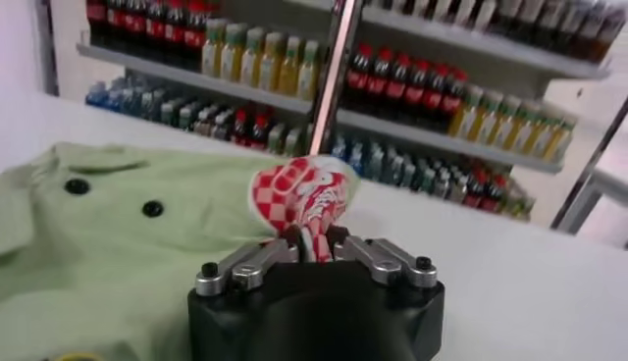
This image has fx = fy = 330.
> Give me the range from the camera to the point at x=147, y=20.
About 45.6 inches from the camera.
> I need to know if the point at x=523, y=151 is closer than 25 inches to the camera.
Nope.
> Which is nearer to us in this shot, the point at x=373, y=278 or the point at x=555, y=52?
The point at x=373, y=278 is nearer the lens.
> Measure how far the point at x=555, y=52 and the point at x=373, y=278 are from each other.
Looks like 54.7 inches.
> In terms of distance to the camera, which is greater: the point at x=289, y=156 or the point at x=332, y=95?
Looks like the point at x=289, y=156.
